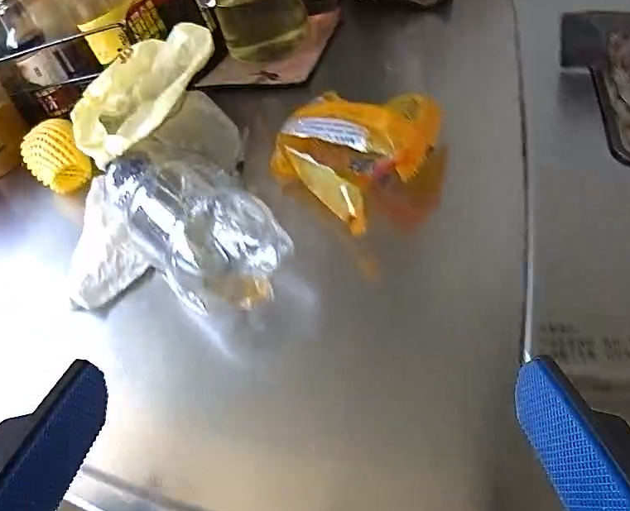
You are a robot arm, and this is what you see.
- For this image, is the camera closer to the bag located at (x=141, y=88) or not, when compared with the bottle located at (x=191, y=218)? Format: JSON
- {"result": false}
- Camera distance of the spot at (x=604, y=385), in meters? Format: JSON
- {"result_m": 0.19}
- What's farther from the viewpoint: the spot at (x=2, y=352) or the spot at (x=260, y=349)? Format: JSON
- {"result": "spot at (x=2, y=352)"}
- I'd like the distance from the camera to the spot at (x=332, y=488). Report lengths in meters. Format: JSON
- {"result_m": 0.20}
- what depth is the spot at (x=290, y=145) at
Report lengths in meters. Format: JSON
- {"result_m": 0.30}
